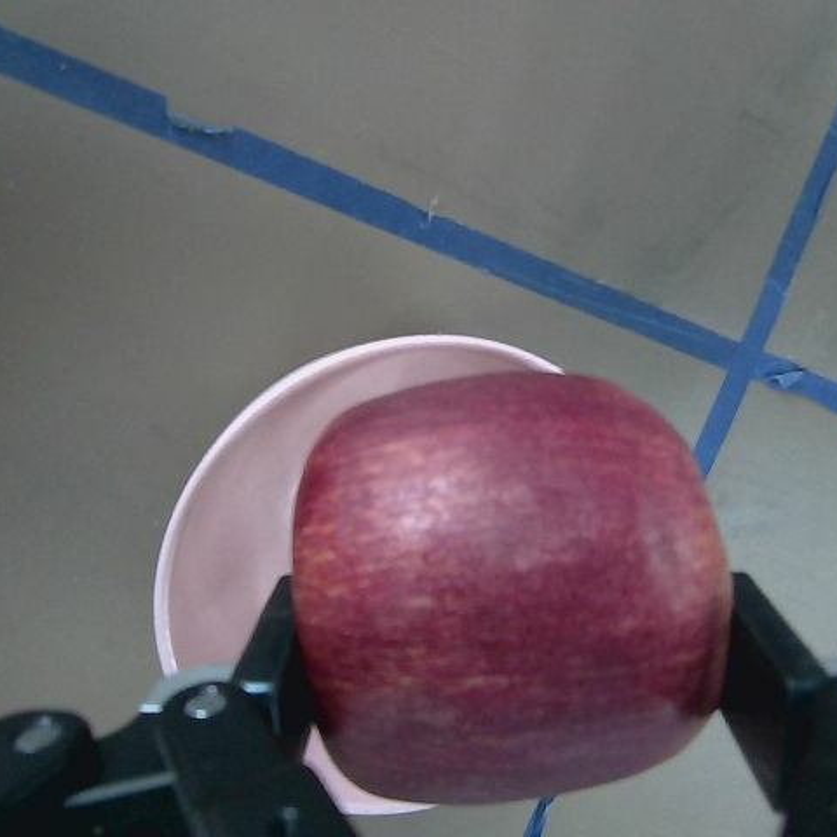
Q1. Determine, in the wrist camera frame, whether the TCP must shift up or down to point straight at the dark red apple.
A1. up

Q2. For alignment with the dark red apple, what lateral step should the arm take in metres?
A2. left by 0.002

Q3. how much left or right till im lined up with the small pink bowl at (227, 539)
Report lengths in metres.
A3. left by 0.070

